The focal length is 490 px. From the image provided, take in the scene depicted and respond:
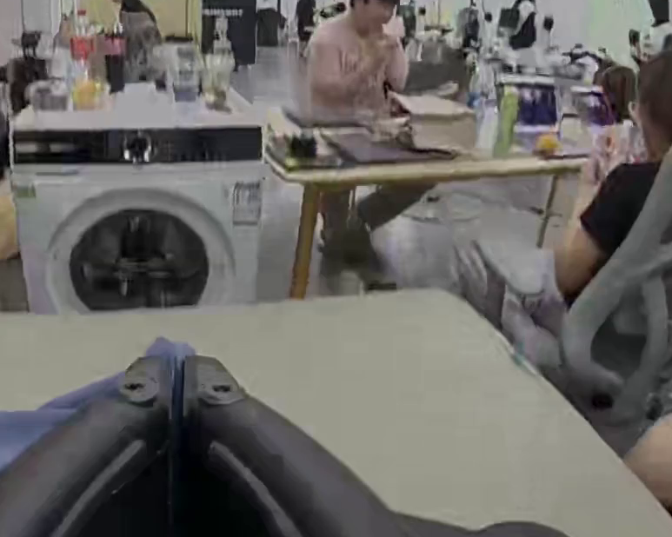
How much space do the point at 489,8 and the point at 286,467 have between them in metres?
6.28

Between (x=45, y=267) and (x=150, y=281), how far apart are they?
281mm

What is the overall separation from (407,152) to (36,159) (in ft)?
3.01

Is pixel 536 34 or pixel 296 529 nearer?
pixel 296 529

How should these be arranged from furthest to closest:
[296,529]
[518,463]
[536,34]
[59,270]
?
[536,34], [59,270], [518,463], [296,529]

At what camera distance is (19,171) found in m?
0.91

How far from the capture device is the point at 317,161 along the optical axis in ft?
3.84

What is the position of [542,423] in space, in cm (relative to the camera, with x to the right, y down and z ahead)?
(33.1, 24.8, 73.8)

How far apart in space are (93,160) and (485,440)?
921 mm

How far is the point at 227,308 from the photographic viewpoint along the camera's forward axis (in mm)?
921

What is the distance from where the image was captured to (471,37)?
474.7 cm

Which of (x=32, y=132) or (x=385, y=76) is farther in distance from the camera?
(x=385, y=76)

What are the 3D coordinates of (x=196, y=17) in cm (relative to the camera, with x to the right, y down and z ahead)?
(-183.9, -348.8, 606.5)

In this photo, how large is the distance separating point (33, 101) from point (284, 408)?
36.16 inches

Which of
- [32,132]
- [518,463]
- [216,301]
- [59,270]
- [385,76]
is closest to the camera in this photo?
[518,463]

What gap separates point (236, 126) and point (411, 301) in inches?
21.07

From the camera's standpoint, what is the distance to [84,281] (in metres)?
1.12

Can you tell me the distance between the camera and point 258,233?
3.929 ft

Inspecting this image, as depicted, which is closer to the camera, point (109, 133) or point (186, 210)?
point (109, 133)

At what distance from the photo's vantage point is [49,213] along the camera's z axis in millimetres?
975

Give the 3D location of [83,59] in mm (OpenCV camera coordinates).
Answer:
(-676, -563, 1129)

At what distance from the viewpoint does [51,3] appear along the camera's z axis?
439.4 cm

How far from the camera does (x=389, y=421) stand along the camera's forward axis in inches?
28.33
